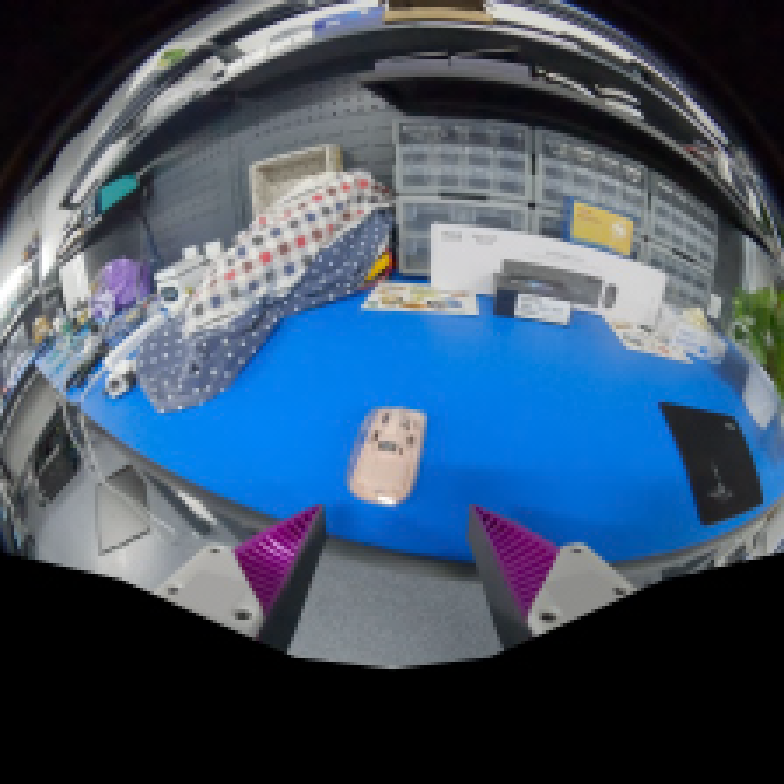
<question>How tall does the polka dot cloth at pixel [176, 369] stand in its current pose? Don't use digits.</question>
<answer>Five inches</answer>
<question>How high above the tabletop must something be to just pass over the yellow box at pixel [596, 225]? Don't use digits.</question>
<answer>Nine inches</answer>
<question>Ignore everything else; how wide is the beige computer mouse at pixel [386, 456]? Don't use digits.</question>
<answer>Two inches</answer>
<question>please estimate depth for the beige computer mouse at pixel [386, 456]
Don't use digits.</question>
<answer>Ten inches</answer>
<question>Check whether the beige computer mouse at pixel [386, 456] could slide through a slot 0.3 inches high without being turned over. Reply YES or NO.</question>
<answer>NO</answer>
